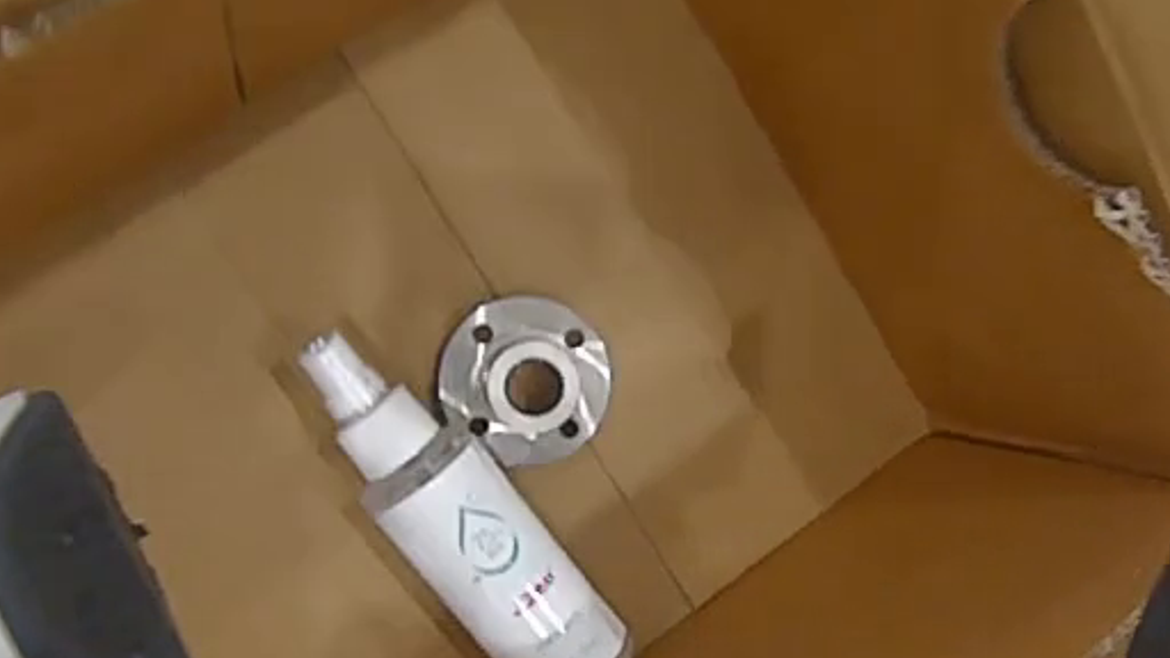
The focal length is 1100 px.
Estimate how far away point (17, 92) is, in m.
0.196
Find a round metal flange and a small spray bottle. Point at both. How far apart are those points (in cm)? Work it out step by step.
Round metal flange: pixel (526, 371), depth: about 35.6 cm
Small spray bottle: pixel (435, 496), depth: about 32.5 cm
Gap across the image: about 4.5 cm
Depth gap = 35.6 - 32.5 = 3.1 cm
Straight-line distance = sqrt(gap across the image^2 + depth gap^2) = sqrt(4.5^2 + 3.1^2) = 5.5 cm
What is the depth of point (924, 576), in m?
0.332
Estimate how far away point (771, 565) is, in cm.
39.2
